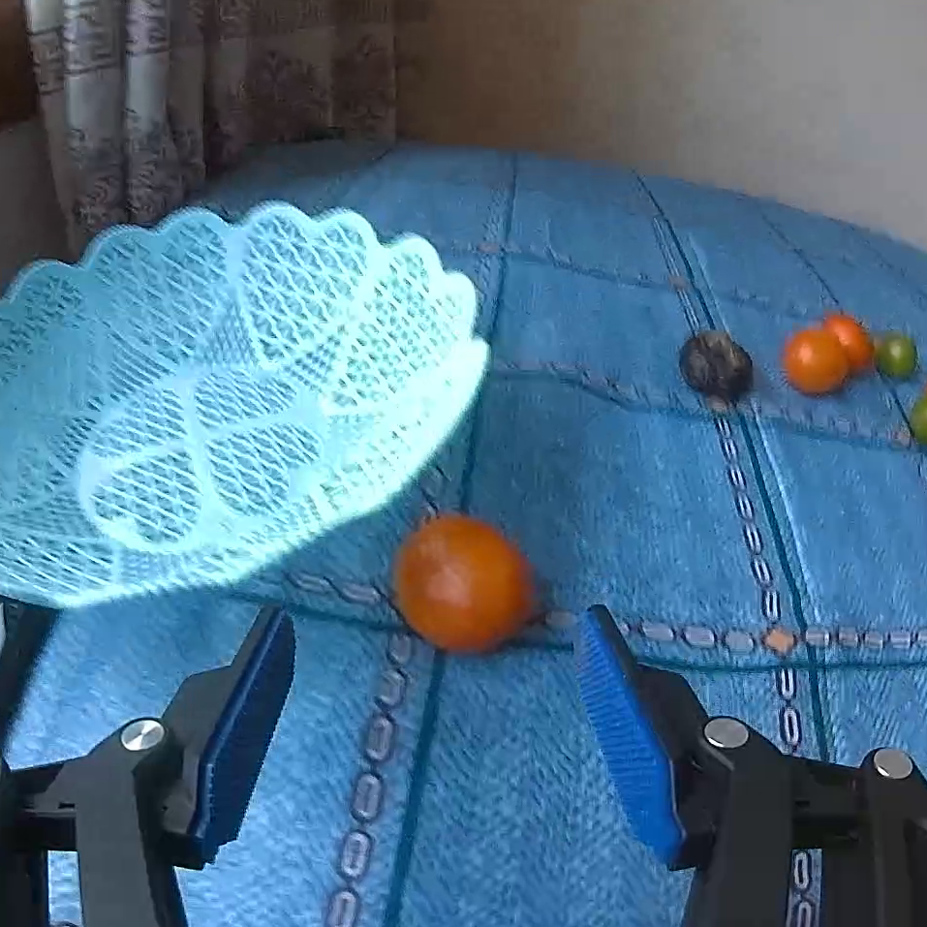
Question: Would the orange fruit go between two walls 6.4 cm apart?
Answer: yes

